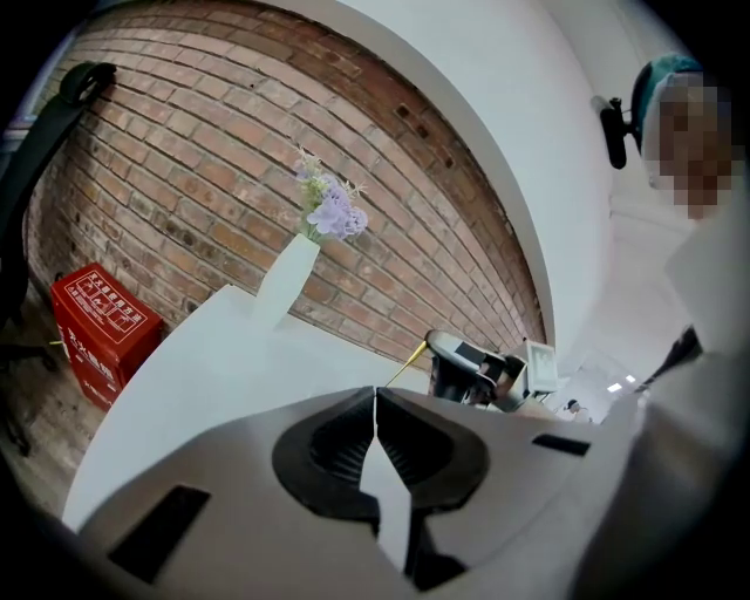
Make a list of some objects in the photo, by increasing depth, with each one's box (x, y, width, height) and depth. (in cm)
- purple flower: [294, 159, 19, 23]; 23.3 cm
- purple flower: [307, 196, 43, 43]; 25.1 cm
- purple flower: [320, 175, 30, 34]; 25.3 cm
- purple flower: [345, 207, 23, 29]; 28.5 cm
- white vase: [251, 233, 69, 100]; 31.5 cm

